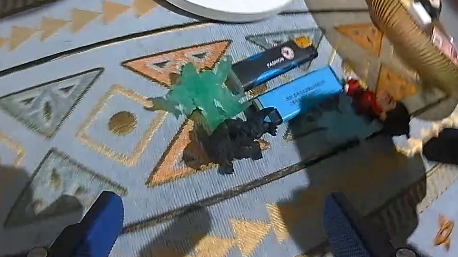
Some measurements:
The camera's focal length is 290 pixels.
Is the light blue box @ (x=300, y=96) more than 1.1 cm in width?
yes

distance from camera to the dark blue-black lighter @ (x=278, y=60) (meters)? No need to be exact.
0.22 m

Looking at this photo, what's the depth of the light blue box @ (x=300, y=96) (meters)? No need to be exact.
0.21 m

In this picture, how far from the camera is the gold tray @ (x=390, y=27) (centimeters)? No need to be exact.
23 cm

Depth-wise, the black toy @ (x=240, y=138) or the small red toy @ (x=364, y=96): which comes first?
the black toy

